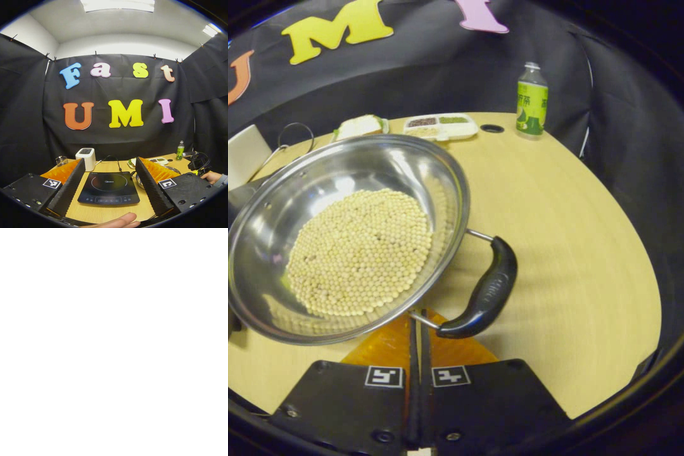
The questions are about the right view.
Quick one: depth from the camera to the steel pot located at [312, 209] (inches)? 8.9 in
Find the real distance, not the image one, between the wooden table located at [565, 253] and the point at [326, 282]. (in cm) 25.7 cm
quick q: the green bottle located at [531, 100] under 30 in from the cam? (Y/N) Y
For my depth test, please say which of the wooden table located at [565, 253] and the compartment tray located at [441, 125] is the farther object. the compartment tray
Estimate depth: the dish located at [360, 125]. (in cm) 40.2 cm
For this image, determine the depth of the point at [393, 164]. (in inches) 8.8 in
